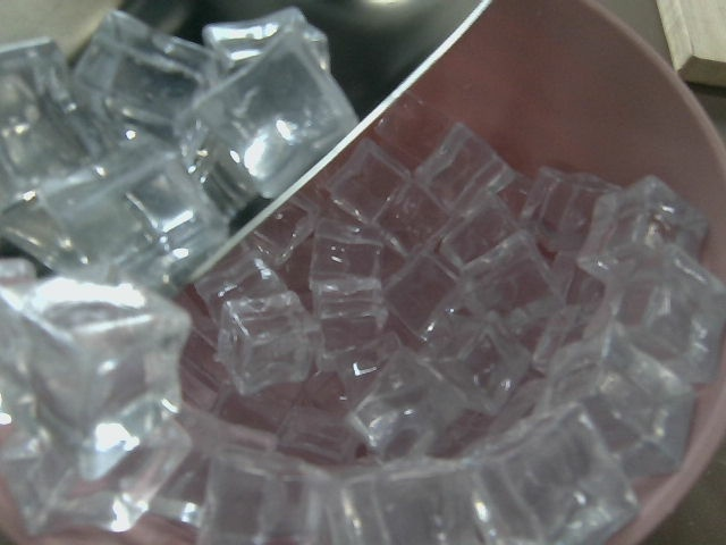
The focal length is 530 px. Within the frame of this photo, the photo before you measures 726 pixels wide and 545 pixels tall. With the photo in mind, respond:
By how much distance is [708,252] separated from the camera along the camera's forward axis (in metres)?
0.146

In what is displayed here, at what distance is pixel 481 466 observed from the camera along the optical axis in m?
0.107

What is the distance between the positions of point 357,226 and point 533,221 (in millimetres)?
67

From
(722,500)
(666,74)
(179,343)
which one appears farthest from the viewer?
(722,500)

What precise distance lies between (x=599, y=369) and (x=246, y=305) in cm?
11.7

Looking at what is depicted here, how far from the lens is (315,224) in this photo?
0.204 metres

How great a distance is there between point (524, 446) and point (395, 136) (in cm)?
14.3

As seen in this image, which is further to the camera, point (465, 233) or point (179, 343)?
point (465, 233)

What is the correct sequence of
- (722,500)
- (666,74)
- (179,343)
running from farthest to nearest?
1. (722,500)
2. (666,74)
3. (179,343)

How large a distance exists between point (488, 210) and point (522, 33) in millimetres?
62

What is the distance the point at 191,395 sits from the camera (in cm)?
18.0

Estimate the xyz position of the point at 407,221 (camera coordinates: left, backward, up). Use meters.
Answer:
(-0.017, -0.205, 0.021)

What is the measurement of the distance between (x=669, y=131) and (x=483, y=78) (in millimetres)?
68

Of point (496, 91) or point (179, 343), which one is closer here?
point (179, 343)

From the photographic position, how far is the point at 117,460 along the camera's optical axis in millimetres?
103

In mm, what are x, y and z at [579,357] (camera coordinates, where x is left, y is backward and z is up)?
(-52, -128, -20)

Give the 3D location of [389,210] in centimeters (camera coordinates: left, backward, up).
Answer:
(-1.0, -20.6, 2.5)

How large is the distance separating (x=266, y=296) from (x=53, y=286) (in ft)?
0.253

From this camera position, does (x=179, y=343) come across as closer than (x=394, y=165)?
Yes

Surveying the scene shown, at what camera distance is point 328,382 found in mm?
184

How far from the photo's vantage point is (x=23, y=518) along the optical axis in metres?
0.094

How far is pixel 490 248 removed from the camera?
0.197 meters

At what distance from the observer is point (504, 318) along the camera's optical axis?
188mm
